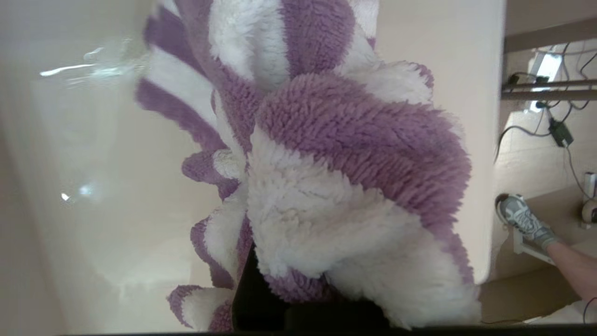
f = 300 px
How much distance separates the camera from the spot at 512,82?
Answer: 112.2 cm.
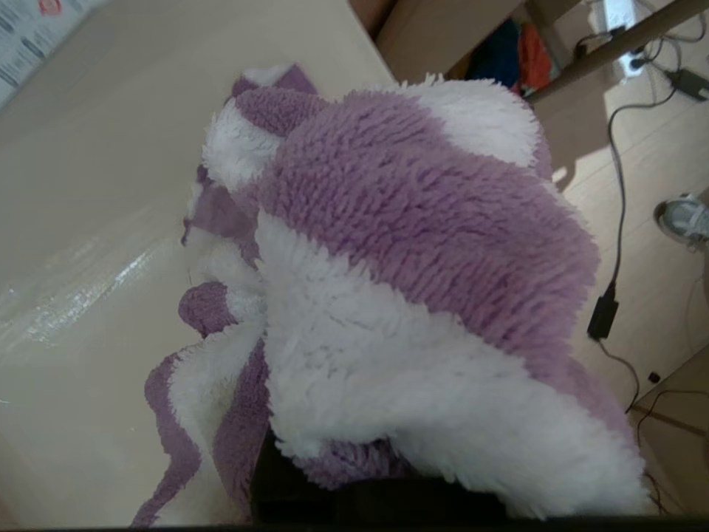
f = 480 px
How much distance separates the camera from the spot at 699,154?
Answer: 129.9 cm.
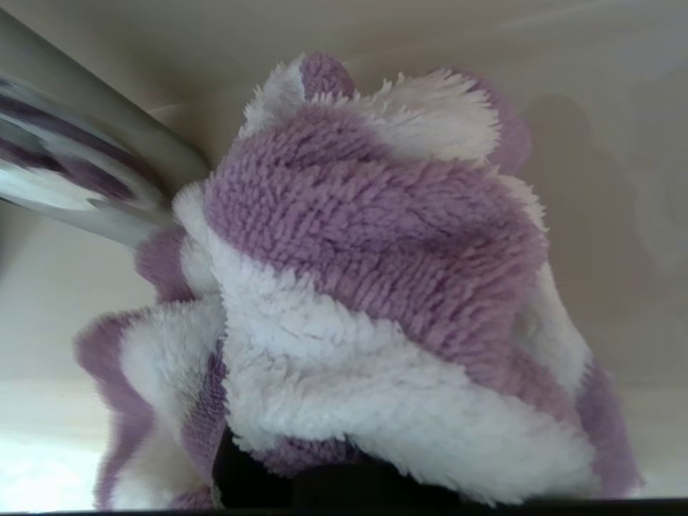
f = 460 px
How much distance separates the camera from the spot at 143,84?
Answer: 16.8 cm.
